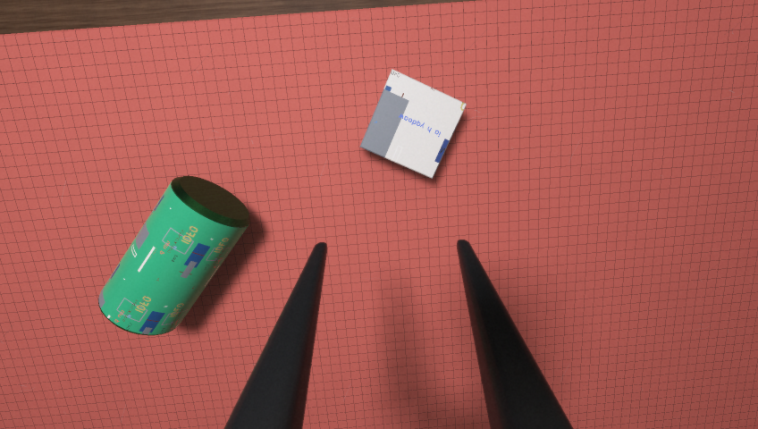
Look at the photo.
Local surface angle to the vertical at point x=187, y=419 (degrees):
90 deg
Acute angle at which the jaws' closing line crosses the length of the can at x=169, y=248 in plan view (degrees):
52 deg
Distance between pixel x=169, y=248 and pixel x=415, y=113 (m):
0.21 meters
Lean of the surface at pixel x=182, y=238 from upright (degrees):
83 deg
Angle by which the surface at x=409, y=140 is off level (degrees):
0 deg
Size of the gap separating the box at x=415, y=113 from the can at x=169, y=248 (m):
0.11 meters
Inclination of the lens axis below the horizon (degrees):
77 deg
